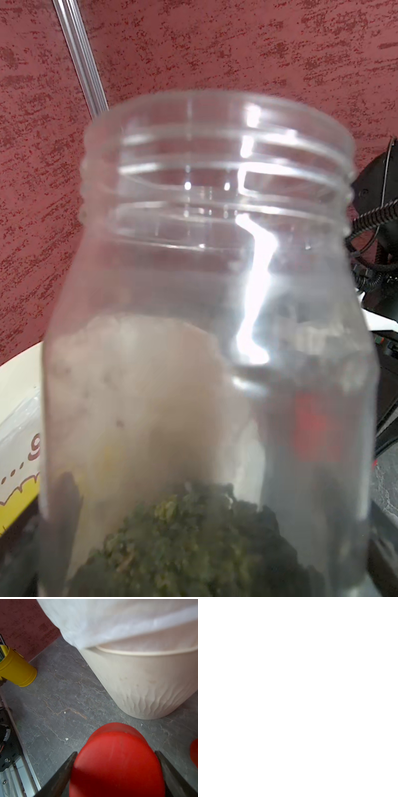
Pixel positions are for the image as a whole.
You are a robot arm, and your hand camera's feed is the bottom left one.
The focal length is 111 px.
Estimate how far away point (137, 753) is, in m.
0.078
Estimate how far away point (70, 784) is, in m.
0.074
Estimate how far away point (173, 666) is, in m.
0.085
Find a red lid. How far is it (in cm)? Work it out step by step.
Location: (116, 750)
Endpoints: (75, 759), (158, 759)
Apparent size = 158 − 75 = 83 px
True size ≈ 5.8 cm
Distance = focal length × true size / apparent size = 111 × 5.8 / 83 = 7.8 cm
